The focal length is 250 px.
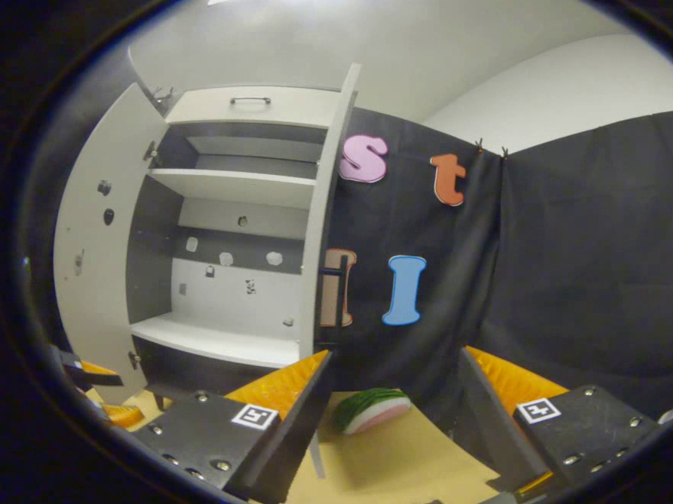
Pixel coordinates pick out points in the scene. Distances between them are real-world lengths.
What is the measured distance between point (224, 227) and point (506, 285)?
3.839 ft

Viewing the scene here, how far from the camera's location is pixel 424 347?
91.8 cm

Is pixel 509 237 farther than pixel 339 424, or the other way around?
pixel 509 237

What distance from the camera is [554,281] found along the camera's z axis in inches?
25.91

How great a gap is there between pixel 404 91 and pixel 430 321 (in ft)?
7.56

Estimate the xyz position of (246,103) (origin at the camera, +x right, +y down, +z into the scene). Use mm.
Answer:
(-269, -437, 510)

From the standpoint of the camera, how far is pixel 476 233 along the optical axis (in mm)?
971

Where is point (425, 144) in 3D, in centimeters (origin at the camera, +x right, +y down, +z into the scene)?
(38.8, -57.2, 97.9)

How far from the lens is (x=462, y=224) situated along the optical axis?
3.220ft

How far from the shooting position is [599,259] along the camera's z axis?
477 millimetres

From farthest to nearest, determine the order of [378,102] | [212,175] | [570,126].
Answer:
[378,102] → [570,126] → [212,175]

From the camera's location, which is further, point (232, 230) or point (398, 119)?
point (398, 119)

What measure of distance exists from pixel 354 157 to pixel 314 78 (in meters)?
1.70

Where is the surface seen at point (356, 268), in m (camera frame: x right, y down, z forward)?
(0.072, 0.069, 0.904)

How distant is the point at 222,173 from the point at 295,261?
1.316 ft

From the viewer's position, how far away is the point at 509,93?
1044 mm

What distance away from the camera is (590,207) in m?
0.53

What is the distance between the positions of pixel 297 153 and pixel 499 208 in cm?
98.3

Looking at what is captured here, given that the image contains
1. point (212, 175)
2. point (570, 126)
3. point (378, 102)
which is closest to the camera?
point (212, 175)

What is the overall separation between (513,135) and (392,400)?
165.6 centimetres

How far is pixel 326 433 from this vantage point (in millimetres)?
618

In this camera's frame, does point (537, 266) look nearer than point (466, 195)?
Yes

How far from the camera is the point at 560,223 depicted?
666 mm
